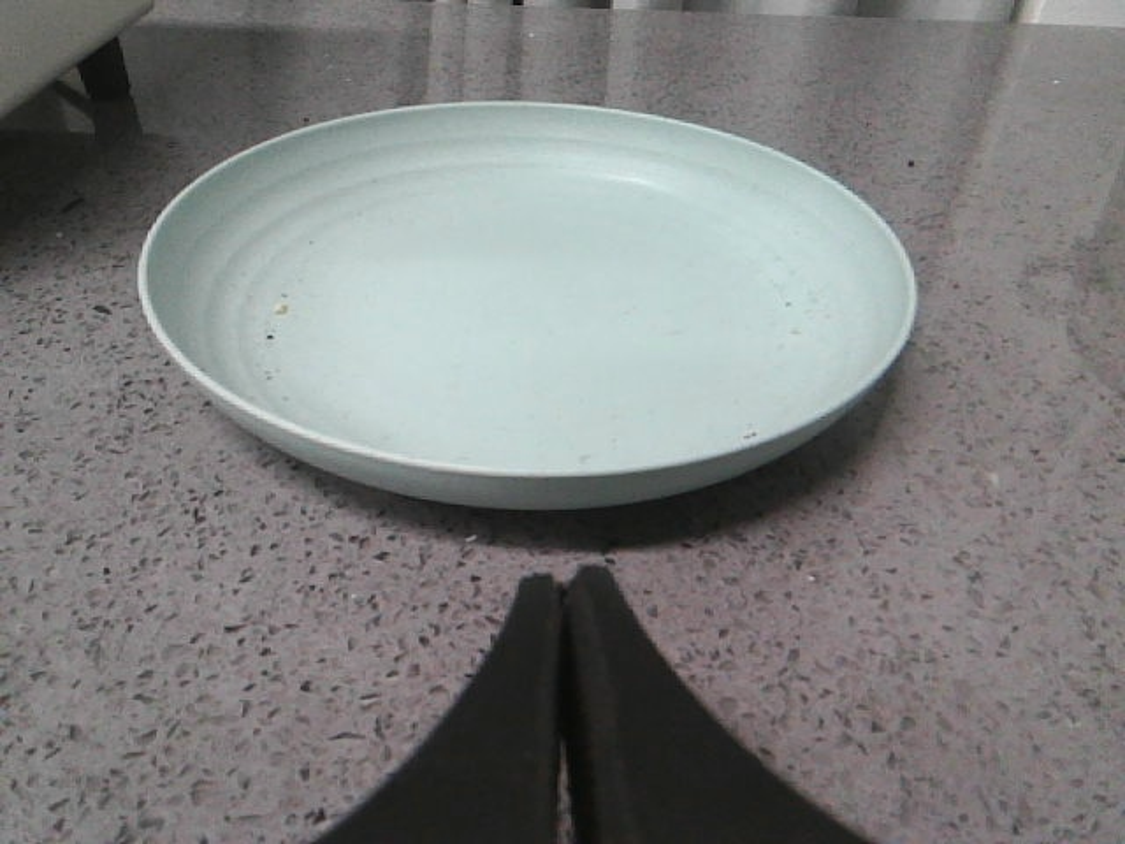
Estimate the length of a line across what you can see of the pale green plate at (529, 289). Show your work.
Physical size ≈ 18.7 cm
Opposite edges: (143, 305), (916, 305)
Apparent size = 916 - 143 = 773 px
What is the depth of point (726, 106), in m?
0.420
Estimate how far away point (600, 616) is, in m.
0.098
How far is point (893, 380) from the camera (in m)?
0.243
